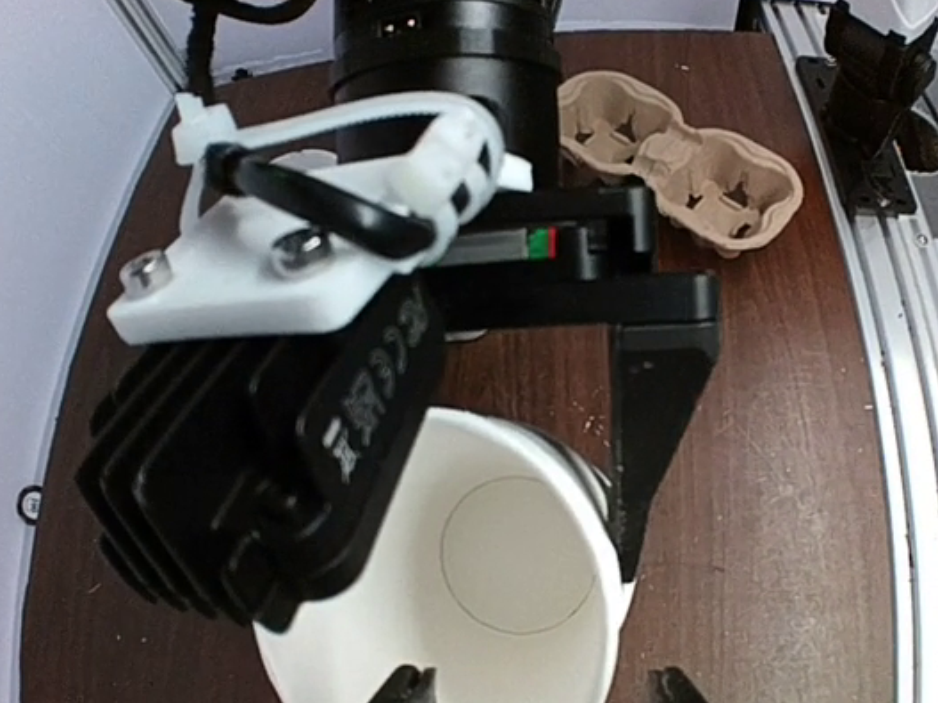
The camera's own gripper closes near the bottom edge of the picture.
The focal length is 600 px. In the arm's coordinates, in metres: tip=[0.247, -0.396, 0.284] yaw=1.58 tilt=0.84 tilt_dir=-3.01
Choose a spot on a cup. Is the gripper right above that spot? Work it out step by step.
Cup: at (490, 586)
Where the gripper would land: (568, 673)
Offset right in the image ≈ -0.032 m
Offset up in the image ≈ 0.027 m
Image right, in the arm's axes = (cos(yaw), sin(yaw)) = (cos(1.58), sin(1.58)) = (-0.009, 1.000)
Image up, in the arm's axes = (-sin(yaw), cos(yaw)) = (-1.000, -0.009)
Move = offset right × image right + offset up × image up = -0.032 × (-0.009, 1.000) + 0.027 × (-1.000, -0.009) = (-0.027, -0.032) m
New position = tip + move = (0.247, -0.396) + (-0.027, -0.032) = (0.220, -0.428) m
Distance to move = √((-0.027)² + (-0.032)²) = 0.042 m
Lined up (within 0.02 m)? 0.042 ≥ 0.02, so no
